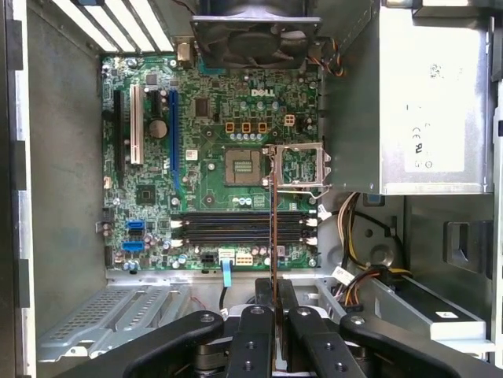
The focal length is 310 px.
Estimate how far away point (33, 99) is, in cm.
24.0
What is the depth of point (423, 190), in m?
0.216
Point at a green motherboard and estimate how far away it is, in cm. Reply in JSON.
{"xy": [212, 121], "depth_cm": 35.0}
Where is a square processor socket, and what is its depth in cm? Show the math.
Location: (244, 169)
Endpoints: (225, 167), (261, 167)
Size in the image = 261 - 225 = 36 px
Physical size ≈ 4.0 cm
Distance from the camera = focal length × physical size / size in the image = 310 × 4.0 / 36 = 34.4 cm
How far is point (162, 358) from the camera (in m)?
0.089
